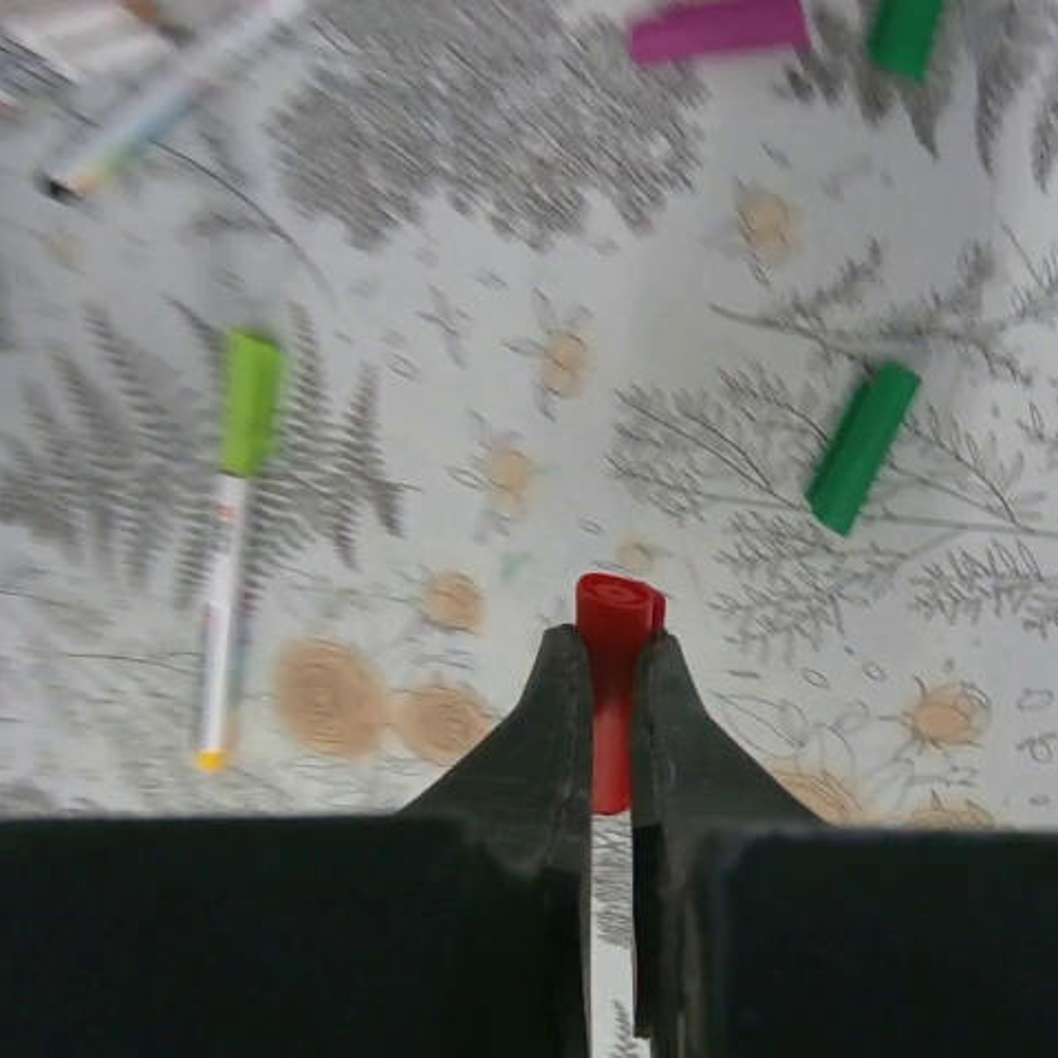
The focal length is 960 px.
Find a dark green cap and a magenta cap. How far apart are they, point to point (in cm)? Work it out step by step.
Dark green cap: at (884, 397), depth ≈ 22.6 cm
Magenta cap: at (657, 49), depth ≈ 22.2 cm
Offset across the image ≈ 9.7 cm
Depth offset = 22.6 - 22.2 = 0.4 cm
Straight-line distance = sqrt(offset across the image^2 + depth offset^2) = sqrt(9.7^2 + 0.4^2) = 9.7 cm
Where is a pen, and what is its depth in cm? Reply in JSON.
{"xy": [254, 362], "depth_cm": 27.0}
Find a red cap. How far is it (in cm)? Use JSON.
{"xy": [618, 605], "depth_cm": 14.0}
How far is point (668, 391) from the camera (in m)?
0.248
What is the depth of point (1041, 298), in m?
0.220
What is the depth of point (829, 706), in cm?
25.5
